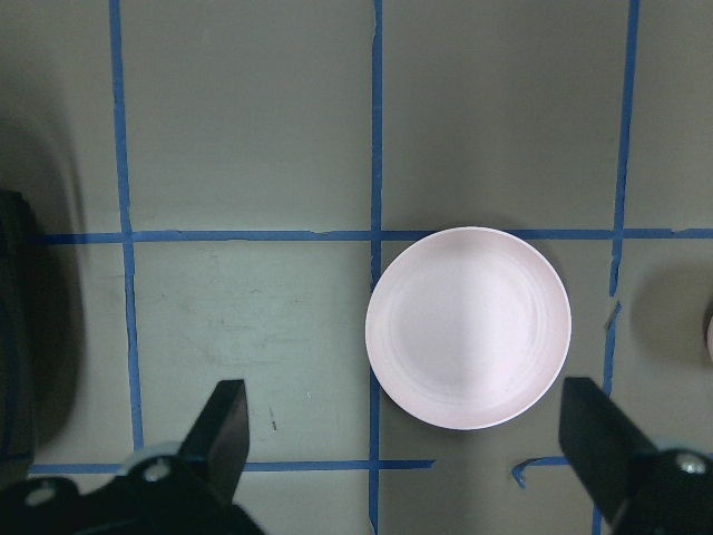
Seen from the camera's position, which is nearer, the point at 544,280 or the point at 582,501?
the point at 544,280

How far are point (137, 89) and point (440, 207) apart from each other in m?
0.306

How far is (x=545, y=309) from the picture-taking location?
0.510 meters

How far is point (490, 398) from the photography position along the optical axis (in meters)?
0.523

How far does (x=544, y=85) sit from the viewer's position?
19.55 inches

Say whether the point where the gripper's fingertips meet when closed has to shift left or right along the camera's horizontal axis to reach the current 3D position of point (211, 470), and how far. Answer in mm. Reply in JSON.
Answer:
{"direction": "left", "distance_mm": 45}

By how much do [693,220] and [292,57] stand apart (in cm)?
42.4

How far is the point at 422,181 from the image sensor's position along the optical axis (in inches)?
19.87

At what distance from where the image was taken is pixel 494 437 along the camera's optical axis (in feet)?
1.777

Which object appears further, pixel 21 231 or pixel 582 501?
pixel 582 501

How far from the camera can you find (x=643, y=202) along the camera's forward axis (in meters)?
0.514

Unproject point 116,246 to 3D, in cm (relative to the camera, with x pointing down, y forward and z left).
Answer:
(-1.8, 50.3, 24.0)

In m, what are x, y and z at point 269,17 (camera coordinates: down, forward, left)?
(-0.229, 0.481, 0.089)

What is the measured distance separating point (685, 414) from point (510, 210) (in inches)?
11.33

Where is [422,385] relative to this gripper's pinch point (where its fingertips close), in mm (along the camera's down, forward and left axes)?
(81, 363, -46)

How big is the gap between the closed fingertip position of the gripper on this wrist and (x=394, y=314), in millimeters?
355

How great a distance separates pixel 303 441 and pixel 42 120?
0.399 meters

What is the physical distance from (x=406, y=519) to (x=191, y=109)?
1.535 feet

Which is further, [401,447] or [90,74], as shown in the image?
[401,447]

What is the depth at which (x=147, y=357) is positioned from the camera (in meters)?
0.518

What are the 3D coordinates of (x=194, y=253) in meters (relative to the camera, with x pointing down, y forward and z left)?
(-0.012, 0.506, 0.166)

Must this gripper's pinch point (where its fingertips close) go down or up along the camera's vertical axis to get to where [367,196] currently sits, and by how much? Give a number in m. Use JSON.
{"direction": "up", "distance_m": 0.105}

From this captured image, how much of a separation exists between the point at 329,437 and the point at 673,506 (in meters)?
0.479

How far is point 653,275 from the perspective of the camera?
0.524 meters

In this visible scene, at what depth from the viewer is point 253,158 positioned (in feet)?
1.629
